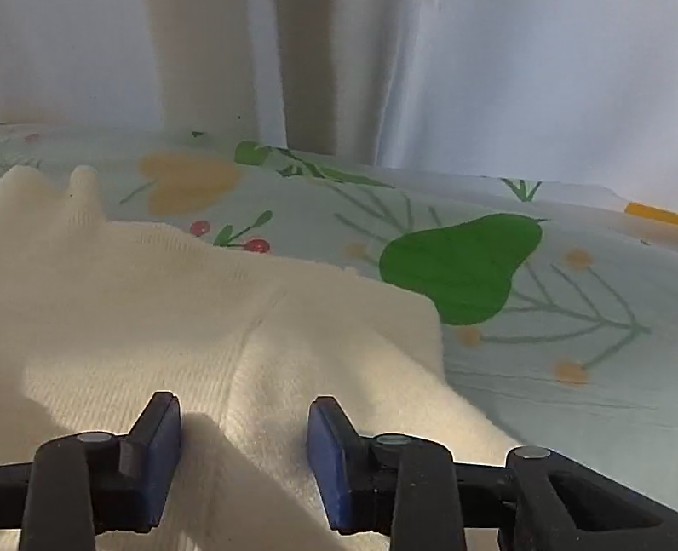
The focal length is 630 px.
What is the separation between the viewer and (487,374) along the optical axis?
0.880 ft

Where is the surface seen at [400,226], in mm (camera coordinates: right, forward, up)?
(34, 345, 27)

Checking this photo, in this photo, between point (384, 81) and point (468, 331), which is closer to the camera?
point (468, 331)

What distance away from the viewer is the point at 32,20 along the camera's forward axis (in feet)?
1.316

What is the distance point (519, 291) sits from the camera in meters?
0.308

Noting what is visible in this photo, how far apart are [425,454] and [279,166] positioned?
1.088 feet

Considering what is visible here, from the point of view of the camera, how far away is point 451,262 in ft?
1.067

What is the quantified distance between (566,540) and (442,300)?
237mm

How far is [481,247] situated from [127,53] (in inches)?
10.63

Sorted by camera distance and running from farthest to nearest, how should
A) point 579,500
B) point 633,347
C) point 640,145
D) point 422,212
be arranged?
point 640,145 > point 422,212 > point 633,347 > point 579,500

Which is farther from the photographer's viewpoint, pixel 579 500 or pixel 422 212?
pixel 422 212

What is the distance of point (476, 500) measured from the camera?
0.290 ft

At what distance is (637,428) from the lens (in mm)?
245

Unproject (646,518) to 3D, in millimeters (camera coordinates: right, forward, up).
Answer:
(41, 72, -31)

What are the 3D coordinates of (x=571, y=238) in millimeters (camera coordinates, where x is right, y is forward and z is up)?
(130, 338, 20)

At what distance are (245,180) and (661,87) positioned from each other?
27.2 cm

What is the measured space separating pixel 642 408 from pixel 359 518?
0.206m

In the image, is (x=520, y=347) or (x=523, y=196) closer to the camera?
(x=520, y=347)

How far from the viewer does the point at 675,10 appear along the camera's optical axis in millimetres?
322

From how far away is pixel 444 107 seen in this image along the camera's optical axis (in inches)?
15.92

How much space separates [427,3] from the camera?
36.0 cm

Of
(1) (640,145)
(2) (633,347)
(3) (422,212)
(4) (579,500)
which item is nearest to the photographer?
(4) (579,500)
